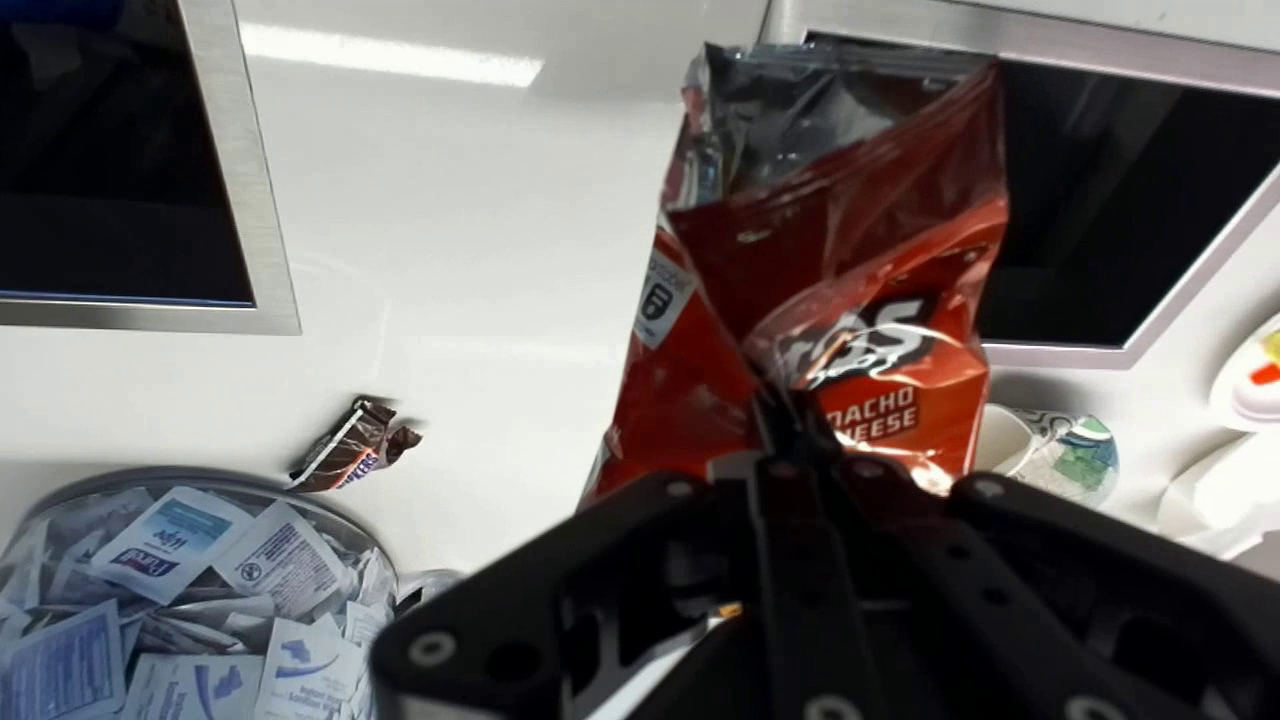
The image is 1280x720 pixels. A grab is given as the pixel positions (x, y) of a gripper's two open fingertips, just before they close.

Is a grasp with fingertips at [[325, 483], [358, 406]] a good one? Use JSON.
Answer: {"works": false, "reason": "slips"}

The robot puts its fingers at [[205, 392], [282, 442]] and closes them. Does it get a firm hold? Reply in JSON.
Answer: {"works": false, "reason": "misses"}

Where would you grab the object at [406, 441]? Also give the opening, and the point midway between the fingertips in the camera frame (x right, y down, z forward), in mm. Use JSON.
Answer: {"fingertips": [[293, 410], [383, 479]], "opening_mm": 72, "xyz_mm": [-168, 47, 405]}

